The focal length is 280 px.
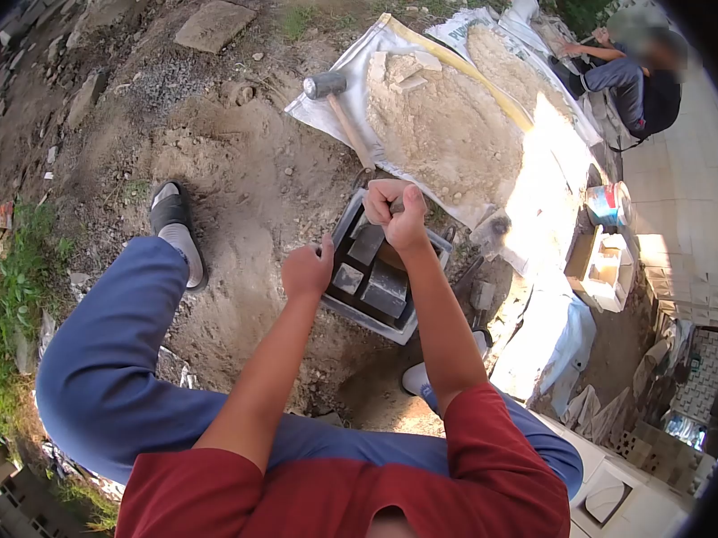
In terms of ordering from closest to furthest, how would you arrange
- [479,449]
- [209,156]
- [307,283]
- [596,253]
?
[479,449]
[307,283]
[209,156]
[596,253]

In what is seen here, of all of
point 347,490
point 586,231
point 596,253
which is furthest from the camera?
point 586,231

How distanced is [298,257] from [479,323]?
1.827 ft

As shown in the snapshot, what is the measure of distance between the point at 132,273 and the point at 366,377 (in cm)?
58.7

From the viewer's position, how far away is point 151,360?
24.9 cm

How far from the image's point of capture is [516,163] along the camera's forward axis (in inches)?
28.75

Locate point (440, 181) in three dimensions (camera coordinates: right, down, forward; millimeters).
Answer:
(217, -230, 684)

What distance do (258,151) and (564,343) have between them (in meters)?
1.24

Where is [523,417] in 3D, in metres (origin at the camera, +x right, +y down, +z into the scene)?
(0.334, 0.289, 0.418)

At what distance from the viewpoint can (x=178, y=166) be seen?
22.09 inches

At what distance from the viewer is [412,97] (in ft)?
2.08

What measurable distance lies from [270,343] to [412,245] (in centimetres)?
23.7

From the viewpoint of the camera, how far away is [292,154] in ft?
2.07

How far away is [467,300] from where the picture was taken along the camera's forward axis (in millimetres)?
741

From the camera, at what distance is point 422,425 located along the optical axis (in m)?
0.74

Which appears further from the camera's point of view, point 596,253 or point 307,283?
point 596,253

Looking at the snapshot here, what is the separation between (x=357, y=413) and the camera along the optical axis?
689 mm

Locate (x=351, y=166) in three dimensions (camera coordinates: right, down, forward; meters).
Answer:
(-0.016, -0.251, 0.649)

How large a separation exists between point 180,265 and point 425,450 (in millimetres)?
581

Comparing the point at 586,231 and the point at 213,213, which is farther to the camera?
the point at 586,231

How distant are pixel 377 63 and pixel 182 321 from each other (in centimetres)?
85.5

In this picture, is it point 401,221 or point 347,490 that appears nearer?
point 347,490

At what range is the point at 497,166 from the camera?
2.380 ft
